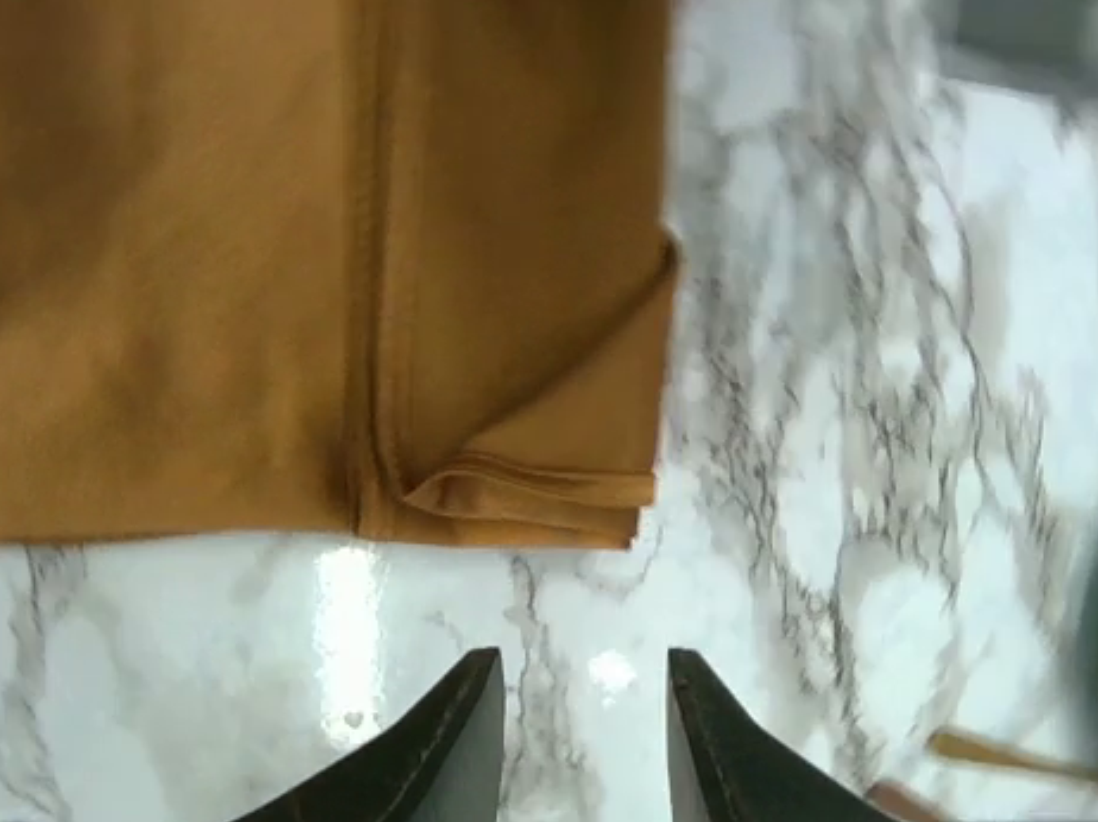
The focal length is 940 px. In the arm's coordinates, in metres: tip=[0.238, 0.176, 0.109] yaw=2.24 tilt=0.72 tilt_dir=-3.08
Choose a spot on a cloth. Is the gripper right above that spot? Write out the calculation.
Cloth: at (248, 248)
Spot straight below the gripper: (425, 531)
Error right in the image ~ -0.033 m
Error up in the image ~ 0.067 m
Image right, in the arm's axes = (cos(yaw), sin(yaw)) = (cos(2.24), sin(2.24)) = (-0.620, 0.784)
Image up, in the arm's axes = (-sin(yaw), cos(yaw)) = (-0.784, -0.620)
Move = error right * image right + error up * image up = -0.033 * (-0.620, 0.784) + 0.067 * (-0.784, -0.620) = (-0.032, -0.067) m
New position = tip + move = (0.238, 0.176) + (-0.032, -0.067) = (0.206, 0.109) m
Distance to move = sqrt((-0.032)**2 + (-0.067)**2) = 0.074 m
Lined up (within 0.02 m)? 0.074 >= 0.02, so no
